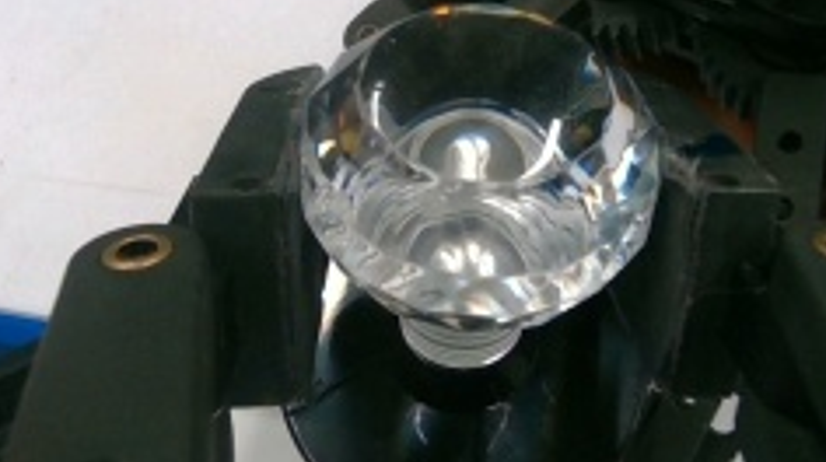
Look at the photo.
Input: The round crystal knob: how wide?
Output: roughly 1.5 in
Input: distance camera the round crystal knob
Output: It's 3.1 in away.
